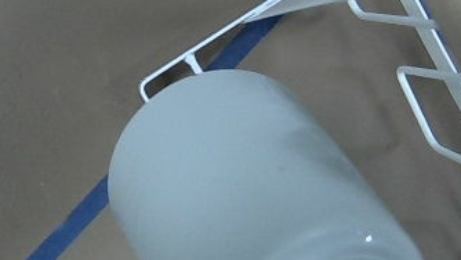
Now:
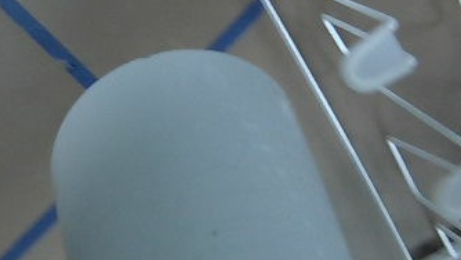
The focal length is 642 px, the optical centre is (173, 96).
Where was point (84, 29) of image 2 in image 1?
out of view
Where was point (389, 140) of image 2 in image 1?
out of view
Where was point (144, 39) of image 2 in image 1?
[6, 183]
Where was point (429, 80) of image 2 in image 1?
hidden
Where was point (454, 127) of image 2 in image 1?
out of view
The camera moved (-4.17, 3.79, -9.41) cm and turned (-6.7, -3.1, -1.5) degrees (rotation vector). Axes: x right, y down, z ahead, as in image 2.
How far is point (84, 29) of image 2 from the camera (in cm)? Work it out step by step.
Same point in image 1: out of view, so can't triangulate
Depth by eye ≈ 38.7 cm
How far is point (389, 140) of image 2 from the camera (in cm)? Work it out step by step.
Same point in image 1: out of view, so can't triangulate
Depth by eye ≈ 40.5 cm
